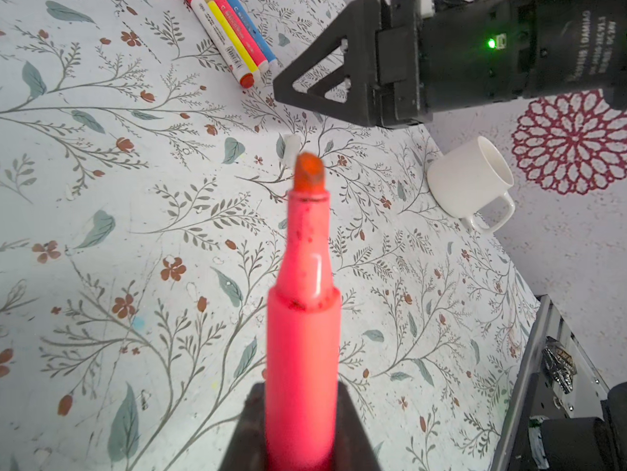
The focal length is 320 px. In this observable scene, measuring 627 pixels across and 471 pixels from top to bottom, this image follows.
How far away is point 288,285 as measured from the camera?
0.203 feet

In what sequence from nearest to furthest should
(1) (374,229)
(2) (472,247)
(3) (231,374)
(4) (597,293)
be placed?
(3) (231,374) < (1) (374,229) < (2) (472,247) < (4) (597,293)

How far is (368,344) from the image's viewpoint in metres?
0.297

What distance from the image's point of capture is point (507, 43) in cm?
17.5

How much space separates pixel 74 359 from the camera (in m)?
0.167

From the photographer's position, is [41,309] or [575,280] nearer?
[41,309]

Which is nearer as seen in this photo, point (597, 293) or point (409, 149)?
point (409, 149)

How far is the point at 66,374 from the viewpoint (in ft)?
0.534

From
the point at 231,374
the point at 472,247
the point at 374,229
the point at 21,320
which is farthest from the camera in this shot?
the point at 472,247

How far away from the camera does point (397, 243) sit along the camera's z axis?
15.42 inches

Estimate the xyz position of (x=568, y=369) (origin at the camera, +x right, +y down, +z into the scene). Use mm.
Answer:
(348, 169, 471)

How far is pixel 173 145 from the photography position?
0.836 ft

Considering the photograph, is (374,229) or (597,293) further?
(597,293)

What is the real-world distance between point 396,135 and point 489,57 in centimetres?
34.5

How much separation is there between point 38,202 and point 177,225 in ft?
0.258

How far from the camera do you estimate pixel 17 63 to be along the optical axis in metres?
0.204

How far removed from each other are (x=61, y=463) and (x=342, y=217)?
272 millimetres

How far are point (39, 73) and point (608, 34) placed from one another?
1.109 feet

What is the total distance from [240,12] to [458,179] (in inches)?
14.10

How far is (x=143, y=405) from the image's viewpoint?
178mm

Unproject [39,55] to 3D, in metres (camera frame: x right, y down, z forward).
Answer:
(-0.194, -0.119, 0.215)

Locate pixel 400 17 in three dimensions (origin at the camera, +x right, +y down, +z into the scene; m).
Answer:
(0.047, -0.112, 0.174)

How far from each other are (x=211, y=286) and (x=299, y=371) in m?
0.178
